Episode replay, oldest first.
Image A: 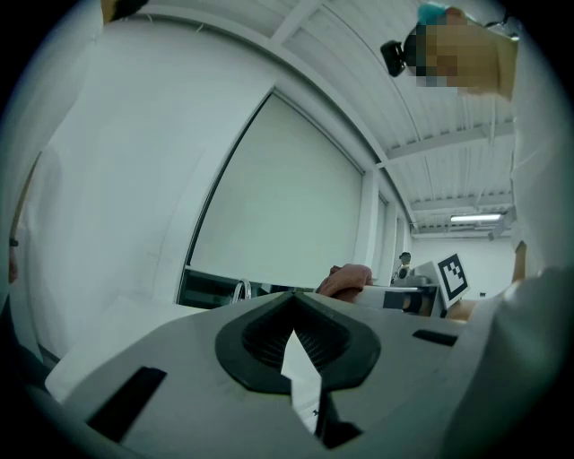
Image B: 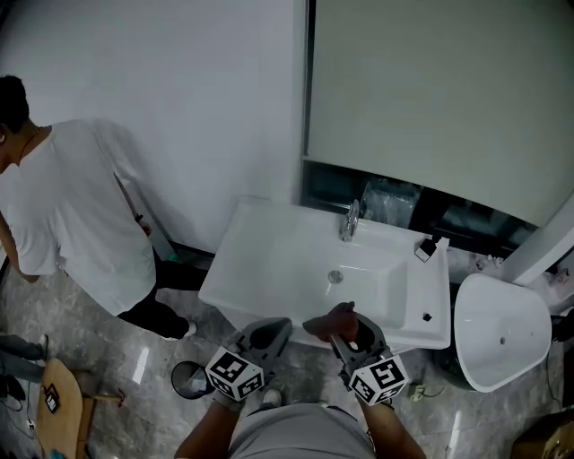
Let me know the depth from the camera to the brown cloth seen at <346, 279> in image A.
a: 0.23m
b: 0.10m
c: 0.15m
c
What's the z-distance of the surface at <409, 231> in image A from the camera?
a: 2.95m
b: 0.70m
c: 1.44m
a
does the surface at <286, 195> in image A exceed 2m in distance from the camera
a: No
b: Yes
a
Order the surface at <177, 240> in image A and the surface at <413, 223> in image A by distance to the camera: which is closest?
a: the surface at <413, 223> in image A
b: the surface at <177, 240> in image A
b
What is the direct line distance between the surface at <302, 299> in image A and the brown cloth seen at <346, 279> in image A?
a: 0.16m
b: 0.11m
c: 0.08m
c
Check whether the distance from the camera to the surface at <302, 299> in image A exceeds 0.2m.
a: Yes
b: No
b
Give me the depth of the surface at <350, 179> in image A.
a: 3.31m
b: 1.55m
b
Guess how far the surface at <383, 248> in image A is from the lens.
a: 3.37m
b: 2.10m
b
